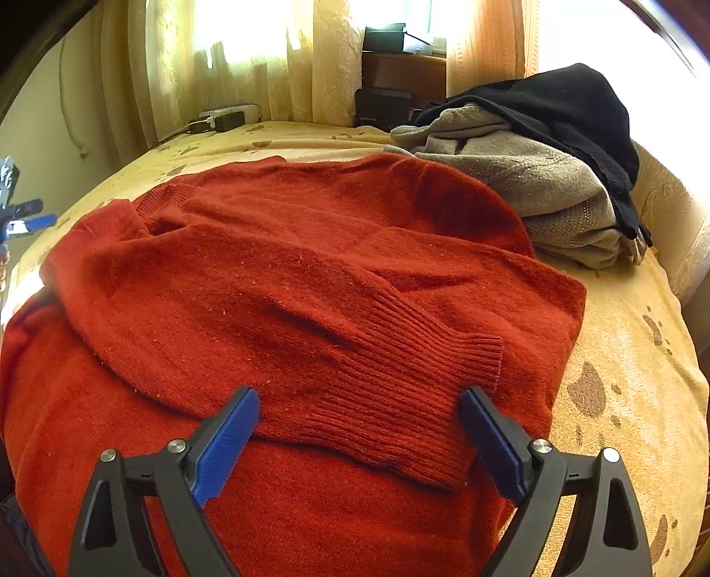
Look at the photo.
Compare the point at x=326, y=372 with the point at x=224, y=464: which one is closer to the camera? The point at x=224, y=464.
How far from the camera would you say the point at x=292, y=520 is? 8.8 centimeters.
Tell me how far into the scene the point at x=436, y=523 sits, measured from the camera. 8.7 centimeters.
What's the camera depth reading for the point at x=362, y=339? 12.8 centimeters.
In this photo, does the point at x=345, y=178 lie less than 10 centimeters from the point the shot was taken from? No.
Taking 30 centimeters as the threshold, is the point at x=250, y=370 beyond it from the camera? No.
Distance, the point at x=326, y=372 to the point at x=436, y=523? 8.5 centimeters.
